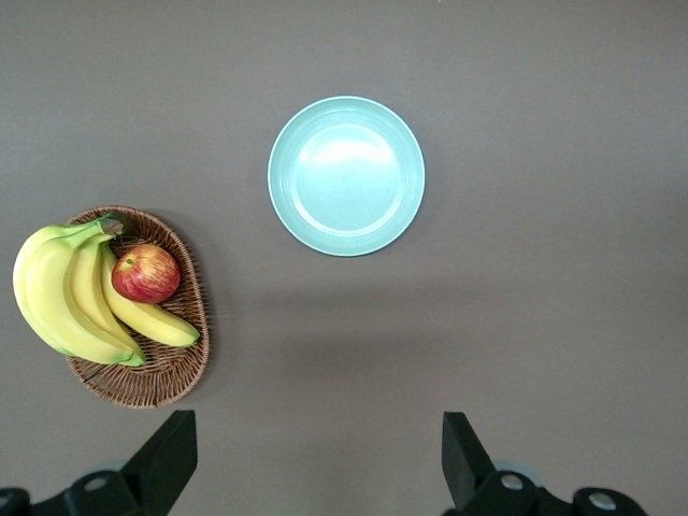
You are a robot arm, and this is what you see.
**Question:** Are the fingertips left or right of the red apple from this viewpoint?
**Answer:** Right

**Question:** The red apple remains still. In the picture, must the plate located at (347,167) travel down or up to get to it?
**Answer:** Down

**Question:** Quick one: left or right to line the gripper up with the plate located at (347,167)?
**Answer:** Right

